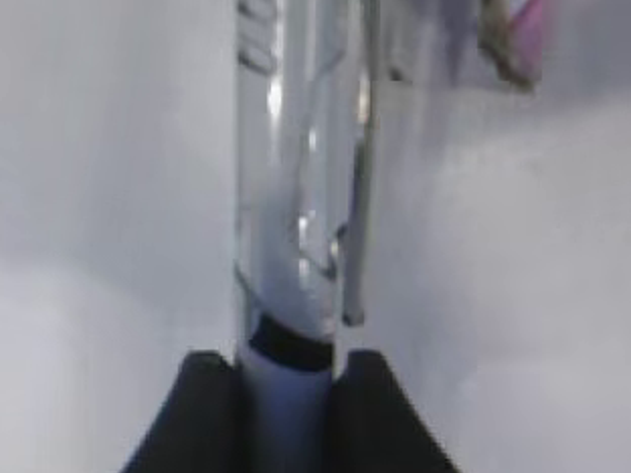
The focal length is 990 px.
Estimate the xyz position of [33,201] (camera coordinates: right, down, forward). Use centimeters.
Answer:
(-3.9, -0.5, 13.7)

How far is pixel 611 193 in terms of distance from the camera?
135mm

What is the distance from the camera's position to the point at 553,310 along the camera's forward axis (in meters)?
0.142

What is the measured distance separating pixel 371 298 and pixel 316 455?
0.114 feet

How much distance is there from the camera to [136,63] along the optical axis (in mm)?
129

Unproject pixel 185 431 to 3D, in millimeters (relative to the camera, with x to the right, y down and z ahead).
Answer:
(-13, 19, 98)

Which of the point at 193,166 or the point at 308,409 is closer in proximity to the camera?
the point at 308,409

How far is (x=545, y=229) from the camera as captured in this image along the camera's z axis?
0.450 feet

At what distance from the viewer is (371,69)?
128 mm

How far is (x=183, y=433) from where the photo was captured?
0.319 feet

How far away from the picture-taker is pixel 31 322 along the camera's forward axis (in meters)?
0.143

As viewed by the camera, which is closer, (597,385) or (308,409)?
(308,409)

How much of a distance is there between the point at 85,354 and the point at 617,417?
0.078 metres

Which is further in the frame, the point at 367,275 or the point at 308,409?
the point at 367,275

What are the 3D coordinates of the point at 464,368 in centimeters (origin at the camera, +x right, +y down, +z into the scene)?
(2.1, 1.9, 14.5)

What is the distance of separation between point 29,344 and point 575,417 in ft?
0.262

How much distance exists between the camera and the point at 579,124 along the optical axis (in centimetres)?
13.2

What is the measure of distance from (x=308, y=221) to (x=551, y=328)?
1.98 inches

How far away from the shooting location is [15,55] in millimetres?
129

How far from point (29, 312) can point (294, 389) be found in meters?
0.053
